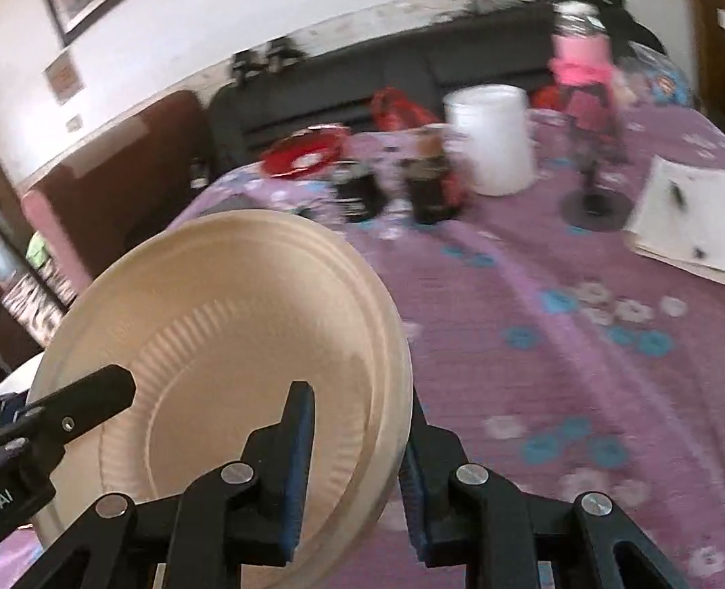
(1) the depth at the pink-sleeved bottle located at (581,56) (centimetres)?
Solution: Approximately 39.4 cm.
(2) the depth at the phone stand located at (594,157) (centimetres)?
Solution: Approximately 32.6 cm.
(3) the depth at the white tub located at (493,137) (centimetres)?
Solution: Approximately 39.0 cm.
(4) the depth at the spot at (422,72) (centimetres)?
Solution: Approximately 129.9 cm.
